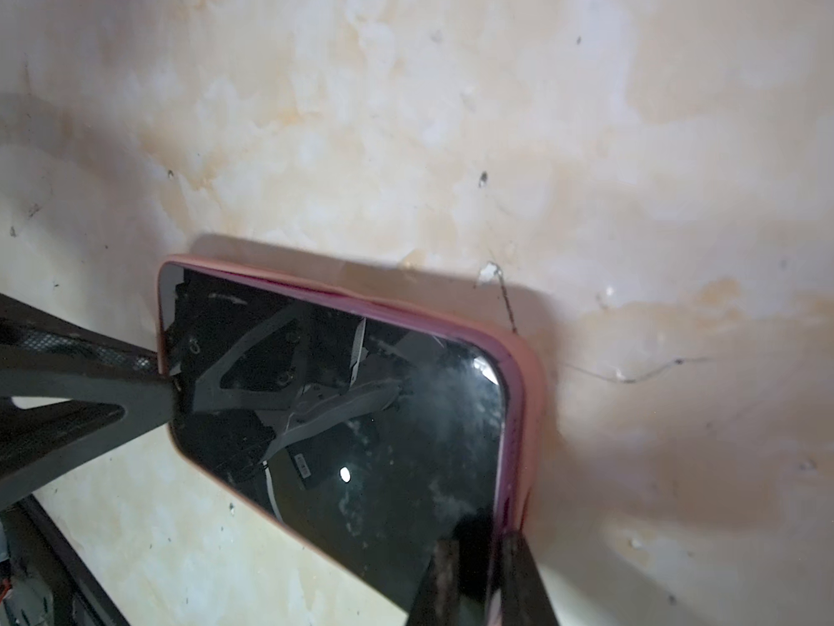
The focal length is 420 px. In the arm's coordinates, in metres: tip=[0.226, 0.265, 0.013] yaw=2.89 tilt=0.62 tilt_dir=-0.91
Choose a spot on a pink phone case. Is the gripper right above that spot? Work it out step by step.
Pink phone case: at (515, 446)
Going straight down, the gripper lands at: (474, 556)
Offset right in the picture ≈ 0.010 m
Offset up in the picture ≈ 0.026 m
Picture right, in the arm's axes = (cos(yaw), sin(yaw)) = (cos(2.89), sin(2.89)) = (-0.969, 0.249)
Picture up, in the arm's axes = (-sin(yaw), cos(yaw)) = (-0.249, -0.969)
Move = offset right * picture right + offset up * picture up = 0.010 * (-0.969, 0.249) + 0.026 * (-0.249, -0.969) = (-0.016, -0.023) m
Goal = tip + move = (0.226, 0.265) + (-0.016, -0.023) = (0.210, 0.242) m
Distance to move = sqrt((-0.016)^2 + (-0.023)^2) = 0.028 m
Lined up (within 0.02 m)? 0.028 >= 0.02, so no
